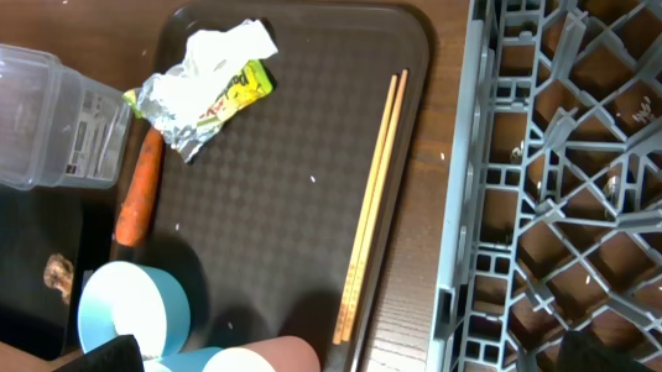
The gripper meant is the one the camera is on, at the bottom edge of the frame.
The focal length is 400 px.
Query: With respect to the TCP, which is closer, the carrot @ (140, 198) or the black tray @ (250, 240)?
Result: The black tray.
